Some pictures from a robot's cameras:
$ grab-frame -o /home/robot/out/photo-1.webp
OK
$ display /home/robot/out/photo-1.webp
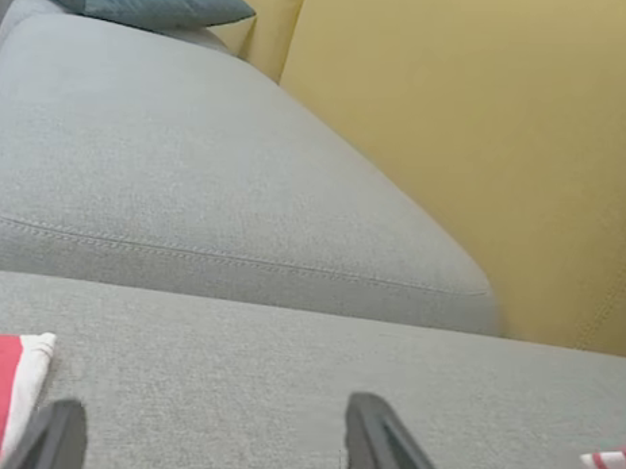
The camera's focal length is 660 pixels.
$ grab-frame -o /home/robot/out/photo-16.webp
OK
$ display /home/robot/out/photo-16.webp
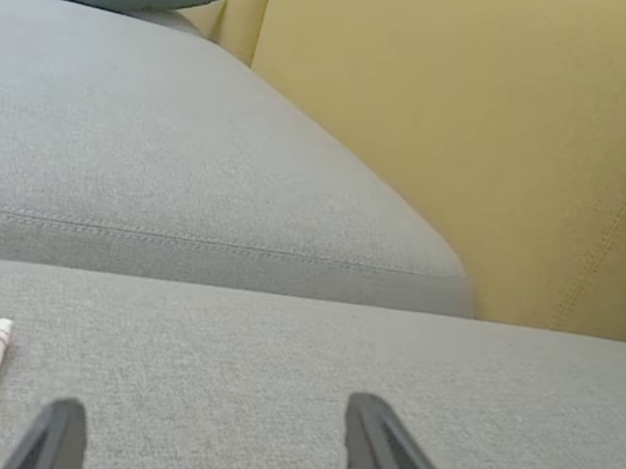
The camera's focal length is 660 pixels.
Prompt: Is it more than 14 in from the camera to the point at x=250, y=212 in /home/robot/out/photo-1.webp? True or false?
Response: true

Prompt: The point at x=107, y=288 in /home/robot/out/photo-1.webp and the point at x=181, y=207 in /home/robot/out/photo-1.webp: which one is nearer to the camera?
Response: the point at x=107, y=288 in /home/robot/out/photo-1.webp

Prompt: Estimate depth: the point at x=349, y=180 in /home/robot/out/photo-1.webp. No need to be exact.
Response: 33 in

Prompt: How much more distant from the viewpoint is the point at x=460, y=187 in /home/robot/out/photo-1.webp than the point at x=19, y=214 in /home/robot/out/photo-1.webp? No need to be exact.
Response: 15 in

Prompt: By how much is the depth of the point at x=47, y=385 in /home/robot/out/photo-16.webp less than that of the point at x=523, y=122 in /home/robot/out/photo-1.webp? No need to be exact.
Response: 23 in

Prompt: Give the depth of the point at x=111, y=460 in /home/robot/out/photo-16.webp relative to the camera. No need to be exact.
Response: 9 in

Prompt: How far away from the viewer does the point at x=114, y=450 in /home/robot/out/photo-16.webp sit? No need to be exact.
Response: 9 in

